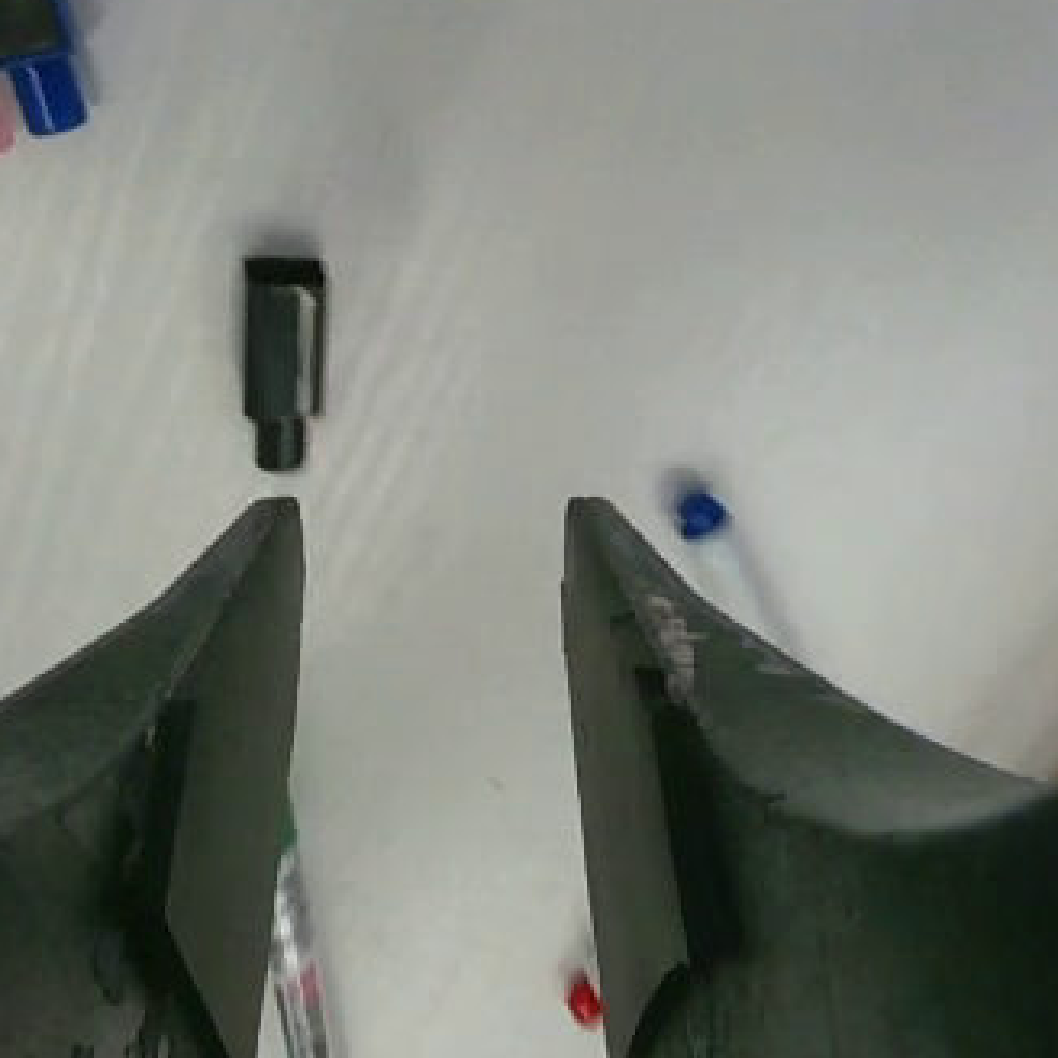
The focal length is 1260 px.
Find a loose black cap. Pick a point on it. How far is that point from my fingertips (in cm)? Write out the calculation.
Where the fingertips would meet: pixel (428, 525), depth ≈ 14.9 cm
Loose black cap: pixel (285, 356), depth ≈ 19.2 cm
Ahead = object depth - fingertip depth = 19.2 - 14.9 = 4.3 cm
Right of the fingertips ≈ -2.2 cm
Down from the fingertips ≈ -2.0 cm
Straight-line distance = √(ahead² + right² + down²) = √(4.3² + (-2.2)² + (-2.0)²) = 5.2 cm
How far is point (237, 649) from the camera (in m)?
0.101
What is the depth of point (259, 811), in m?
0.110
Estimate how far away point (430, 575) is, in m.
0.226
